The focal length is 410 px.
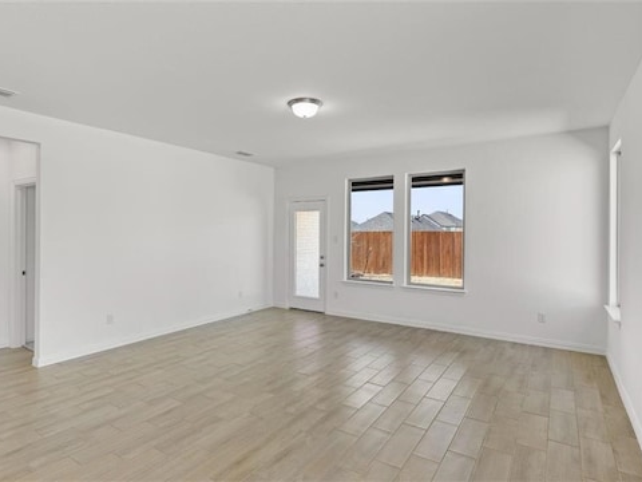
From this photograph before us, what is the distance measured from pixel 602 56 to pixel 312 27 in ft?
6.61

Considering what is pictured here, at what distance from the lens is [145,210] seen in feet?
17.0

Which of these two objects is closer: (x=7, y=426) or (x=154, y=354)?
(x=7, y=426)

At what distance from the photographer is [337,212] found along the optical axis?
6.74 meters

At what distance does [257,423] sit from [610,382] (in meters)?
3.25

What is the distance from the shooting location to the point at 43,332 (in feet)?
13.5

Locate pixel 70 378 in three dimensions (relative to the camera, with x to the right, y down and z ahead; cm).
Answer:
(-235, 128, 375)

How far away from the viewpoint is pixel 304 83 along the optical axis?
329 cm

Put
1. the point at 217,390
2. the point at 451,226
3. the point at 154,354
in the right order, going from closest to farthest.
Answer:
the point at 217,390
the point at 154,354
the point at 451,226

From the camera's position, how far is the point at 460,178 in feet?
19.0

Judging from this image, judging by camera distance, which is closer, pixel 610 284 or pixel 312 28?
pixel 312 28

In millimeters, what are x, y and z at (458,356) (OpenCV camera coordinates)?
(1505, 1278, 4617)

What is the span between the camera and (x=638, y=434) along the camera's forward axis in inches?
110

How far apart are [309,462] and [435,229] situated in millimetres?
4209

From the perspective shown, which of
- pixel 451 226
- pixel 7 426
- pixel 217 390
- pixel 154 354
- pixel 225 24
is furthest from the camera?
pixel 451 226

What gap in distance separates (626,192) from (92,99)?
4.50 meters

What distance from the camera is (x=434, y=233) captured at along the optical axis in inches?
237

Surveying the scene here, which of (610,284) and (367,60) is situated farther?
(610,284)

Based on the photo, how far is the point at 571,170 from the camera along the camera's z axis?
16.1 feet

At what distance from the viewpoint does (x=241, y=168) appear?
6726mm

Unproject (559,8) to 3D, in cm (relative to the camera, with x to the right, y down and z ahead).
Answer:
(127, -124, 225)

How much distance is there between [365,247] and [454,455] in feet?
13.9

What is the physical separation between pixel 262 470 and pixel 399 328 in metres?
3.80
